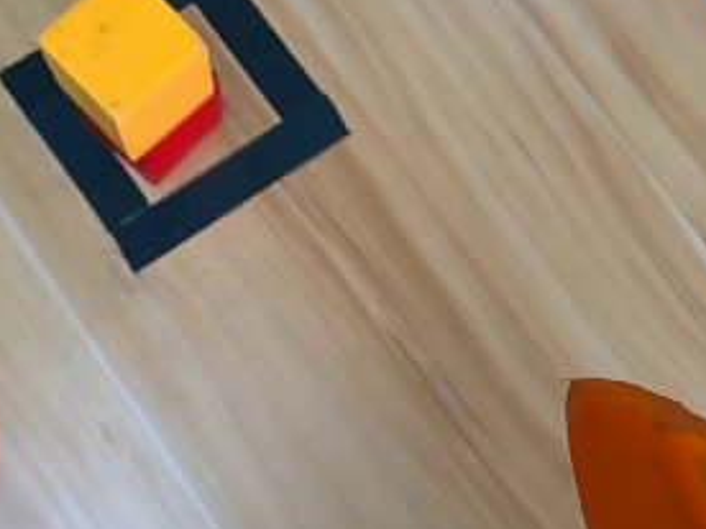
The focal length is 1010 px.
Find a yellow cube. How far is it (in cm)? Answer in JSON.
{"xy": [126, 57], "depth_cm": 32.0}
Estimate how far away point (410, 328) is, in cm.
38.6
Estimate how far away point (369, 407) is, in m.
0.382
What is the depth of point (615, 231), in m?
0.390
